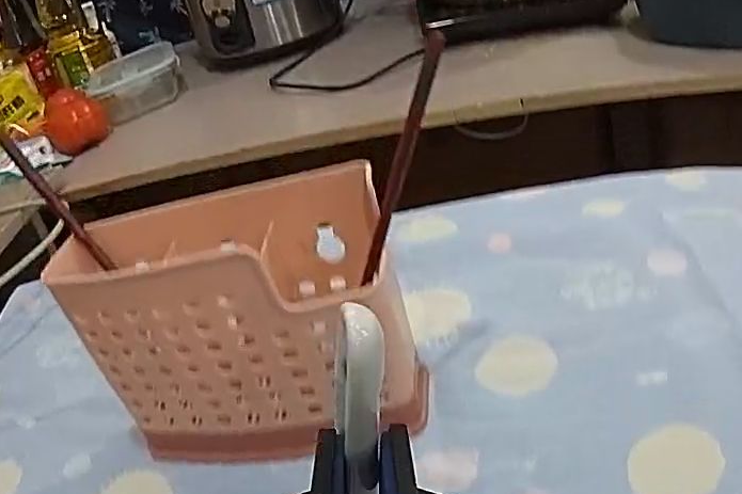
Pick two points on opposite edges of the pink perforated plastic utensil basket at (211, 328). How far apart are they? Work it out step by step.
True span ≈ 16.0 cm
Edges: (205, 195), (265, 459)
Apparent span = sqrt((265 - 205)^2 + (459 - 195)^2) = 271 px
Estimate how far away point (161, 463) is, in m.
0.407
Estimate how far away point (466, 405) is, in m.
0.382
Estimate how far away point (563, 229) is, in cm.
49.7
